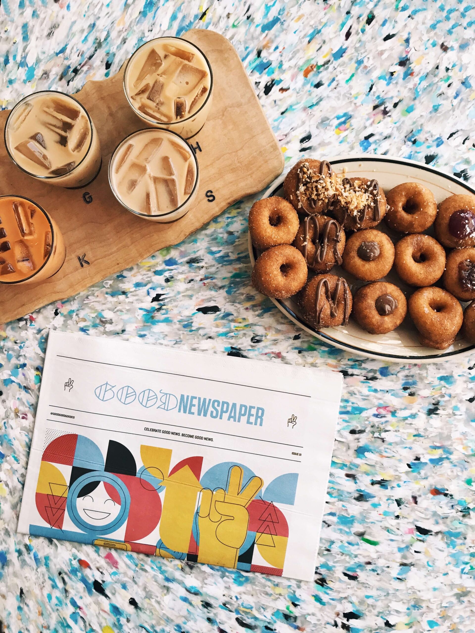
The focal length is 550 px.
Across, is the mini donut at (x=436, y=316) bigger than 4 centimeters? Format: JSON -> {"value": true}
How long is the folded newspaper at (x=182, y=453) from one end to the other (centimeters)? Format: JSON -> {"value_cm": 29.6}
Quick check: width of the glass of iced coffee at (x=170, y=85) (centimeters)? Format: JSON -> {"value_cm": 7.8}
What is the distance between the camera and the mini donut at (x=436, y=316) (centimeters)? Format: JSON -> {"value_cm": 49.9}
